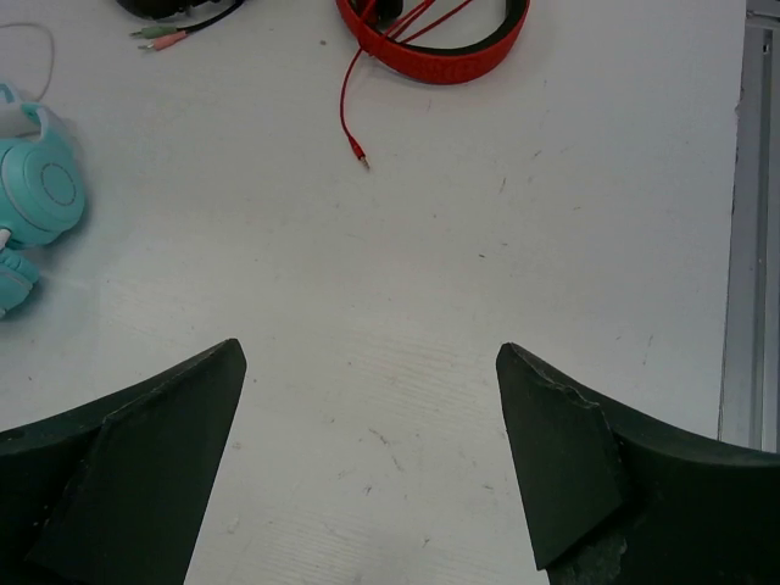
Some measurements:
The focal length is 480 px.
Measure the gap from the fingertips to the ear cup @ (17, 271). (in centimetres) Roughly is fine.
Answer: approximately 34cm
